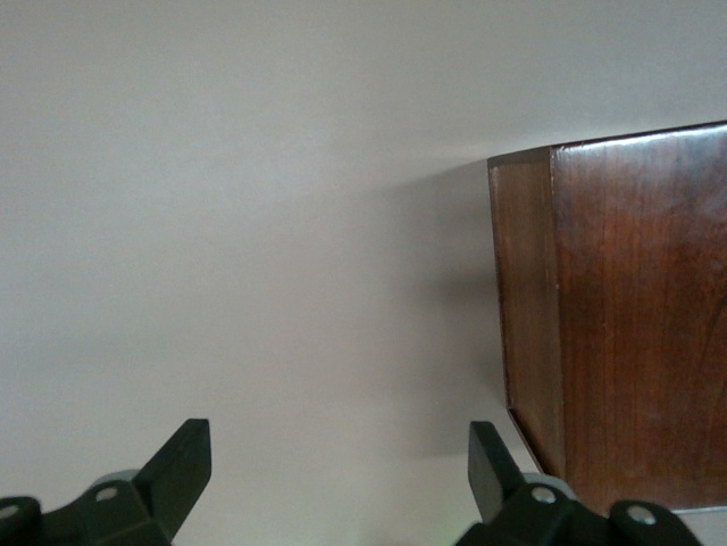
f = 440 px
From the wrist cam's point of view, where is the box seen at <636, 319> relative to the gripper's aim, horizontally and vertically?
I'd say 9.3 in to the right and 0.4 in up.
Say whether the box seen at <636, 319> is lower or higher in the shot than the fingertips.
The box seen at <636, 319> is higher in the shot.
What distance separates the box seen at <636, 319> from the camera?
Close to 14.4 in.
